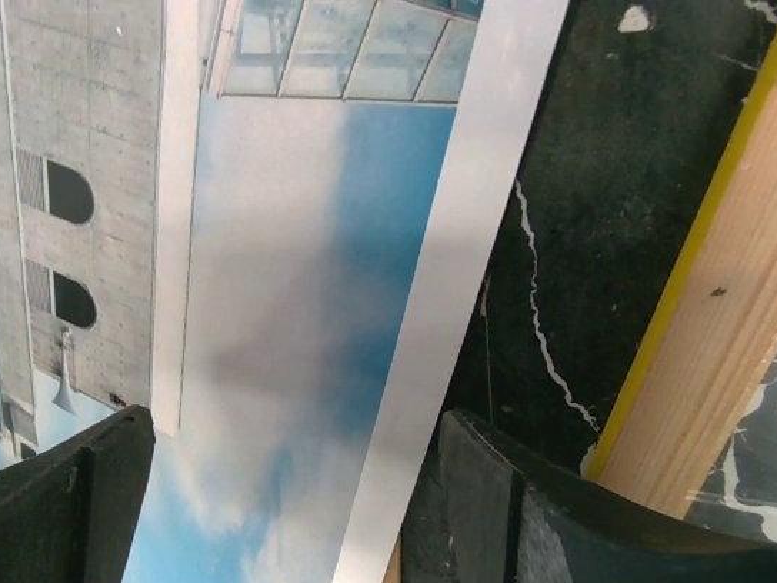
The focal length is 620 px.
1. How far ahead of your fingertips is the pane @ column 372, row 82, counting only the way the gripper faces? Roughly is fine.
4 cm.
2. Is the pane @ column 372, row 82 on the gripper's right or left side?
Right.
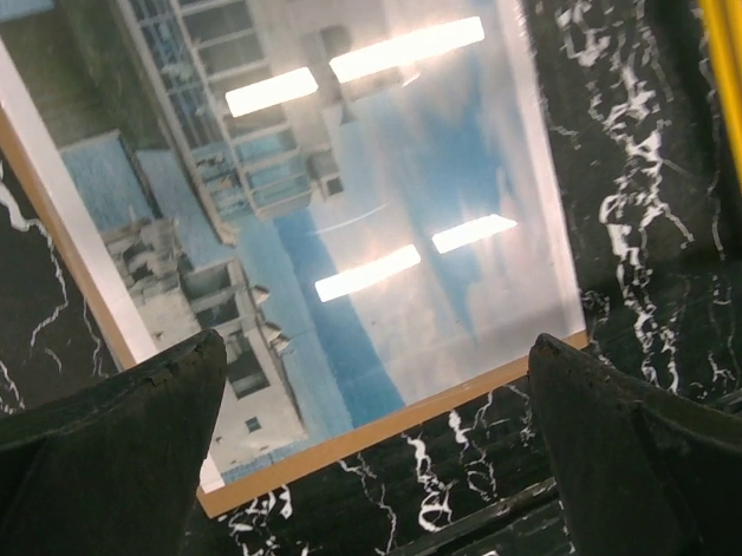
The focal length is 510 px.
3. How far ahead of your fingertips is the pane @ column 213, row 24, counting only the way the gripper faces? Roughly is fine.
20 cm.
4. Is the pane @ column 213, row 24 on the gripper's right or left side?
Left.
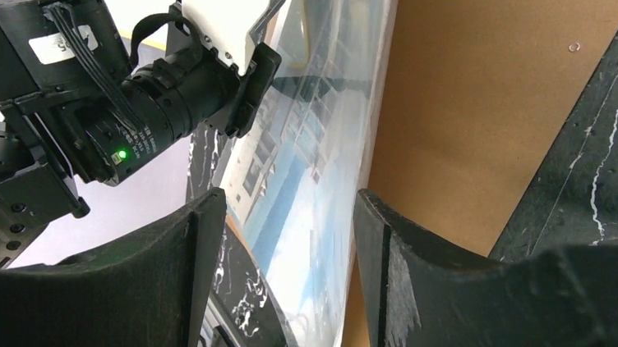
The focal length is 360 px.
5. How far ahead of your fingertips is the brown backing board @ column 487, row 76, counting only the way the gripper faces? Roughly is fine.
9 cm.
6. Is the brown backing board @ column 487, row 76 on the gripper's right or left side?
Right.
